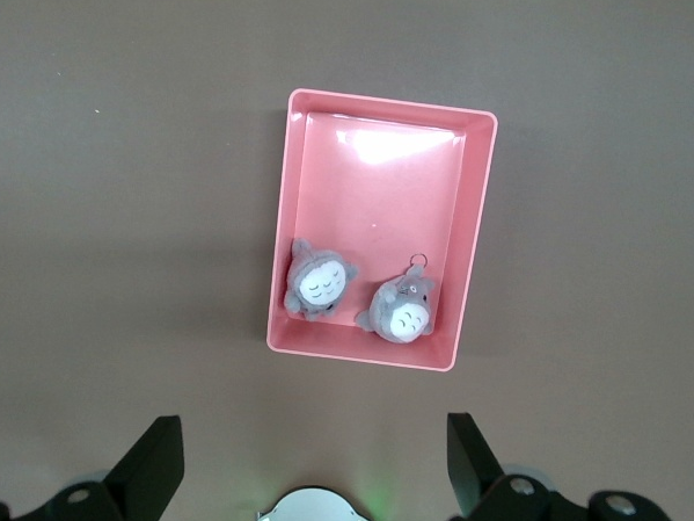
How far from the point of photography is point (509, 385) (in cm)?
68.7

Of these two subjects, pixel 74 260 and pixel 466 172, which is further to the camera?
pixel 74 260

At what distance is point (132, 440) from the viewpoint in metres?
0.72

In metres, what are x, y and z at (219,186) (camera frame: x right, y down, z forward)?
(-0.180, -0.104, 0.629)

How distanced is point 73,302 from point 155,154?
263mm

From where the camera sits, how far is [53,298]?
67.3 cm

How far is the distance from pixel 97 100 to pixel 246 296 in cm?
33.9

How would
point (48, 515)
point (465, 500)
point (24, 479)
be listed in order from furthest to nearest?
point (24, 479) → point (465, 500) → point (48, 515)

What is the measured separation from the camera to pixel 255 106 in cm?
60.4

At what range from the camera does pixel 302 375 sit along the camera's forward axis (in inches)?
27.18

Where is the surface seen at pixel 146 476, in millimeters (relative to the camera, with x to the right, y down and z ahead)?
(-55, 59, 122)

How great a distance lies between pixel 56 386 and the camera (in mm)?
706

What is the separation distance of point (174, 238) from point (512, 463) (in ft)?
2.07

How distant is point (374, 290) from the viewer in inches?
25.95

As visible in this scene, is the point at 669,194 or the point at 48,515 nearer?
the point at 48,515

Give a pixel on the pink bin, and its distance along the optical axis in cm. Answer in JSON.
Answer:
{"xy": [375, 188], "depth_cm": 62.6}

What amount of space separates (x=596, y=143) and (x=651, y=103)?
3.33 inches

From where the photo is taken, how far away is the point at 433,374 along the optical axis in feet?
2.25
